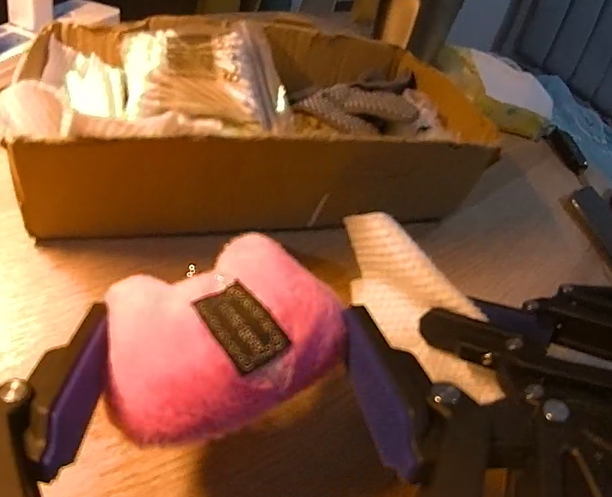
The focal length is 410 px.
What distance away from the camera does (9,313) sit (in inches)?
5.54

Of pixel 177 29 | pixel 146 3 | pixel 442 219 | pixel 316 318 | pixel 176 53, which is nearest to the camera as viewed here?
pixel 316 318

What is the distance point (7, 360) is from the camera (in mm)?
128

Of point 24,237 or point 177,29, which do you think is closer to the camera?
point 24,237

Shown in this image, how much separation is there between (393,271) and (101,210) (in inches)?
5.39

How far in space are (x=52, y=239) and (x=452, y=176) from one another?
0.22 metres

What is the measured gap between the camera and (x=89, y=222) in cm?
16.5

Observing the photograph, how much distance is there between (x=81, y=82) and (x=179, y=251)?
120 millimetres

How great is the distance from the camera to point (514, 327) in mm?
163

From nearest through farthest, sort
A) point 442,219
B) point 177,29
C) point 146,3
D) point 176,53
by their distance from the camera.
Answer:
point 176,53
point 177,29
point 442,219
point 146,3

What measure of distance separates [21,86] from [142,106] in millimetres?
80

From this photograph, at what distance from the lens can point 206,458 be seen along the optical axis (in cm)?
13.6

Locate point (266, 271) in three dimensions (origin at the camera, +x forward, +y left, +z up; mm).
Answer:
(114, 11, -7)

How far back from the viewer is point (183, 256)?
0.19 m

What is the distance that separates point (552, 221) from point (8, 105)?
39.3 cm

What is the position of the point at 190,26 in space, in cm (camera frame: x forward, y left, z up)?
(21.7, 6.7, 13.8)

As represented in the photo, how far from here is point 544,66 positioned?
64.92 inches

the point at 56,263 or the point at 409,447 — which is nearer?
the point at 409,447

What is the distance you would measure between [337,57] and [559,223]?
24.7cm

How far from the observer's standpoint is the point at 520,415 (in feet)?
0.26

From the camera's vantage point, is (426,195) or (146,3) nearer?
(426,195)

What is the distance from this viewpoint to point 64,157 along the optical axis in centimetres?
12.6

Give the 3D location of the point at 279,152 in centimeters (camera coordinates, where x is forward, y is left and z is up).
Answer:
(15.9, 1.0, 3.8)
